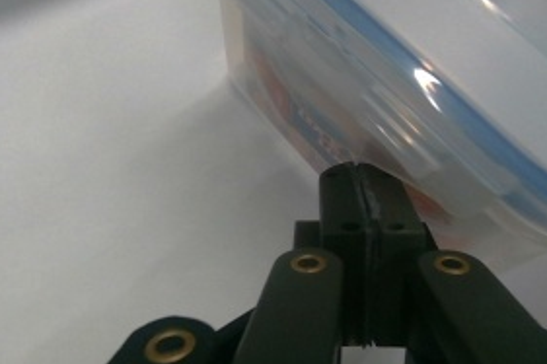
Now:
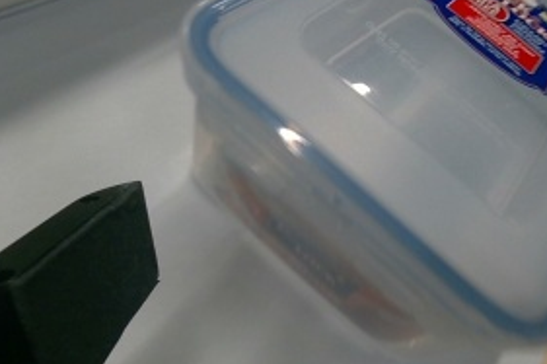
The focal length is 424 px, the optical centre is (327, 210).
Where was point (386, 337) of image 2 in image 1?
hidden
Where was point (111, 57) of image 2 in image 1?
out of view
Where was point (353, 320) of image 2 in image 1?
hidden
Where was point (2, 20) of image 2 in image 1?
out of view
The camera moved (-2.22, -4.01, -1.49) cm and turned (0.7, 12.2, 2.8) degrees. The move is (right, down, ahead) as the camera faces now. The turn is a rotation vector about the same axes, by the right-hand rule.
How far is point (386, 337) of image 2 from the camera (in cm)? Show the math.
Match in image 1: hidden, so can't triangulate
Depth by eye ≈ 15.7 cm
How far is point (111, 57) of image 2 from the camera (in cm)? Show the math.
Match in image 1: out of view, so can't triangulate
Depth by eye ≈ 17.4 cm
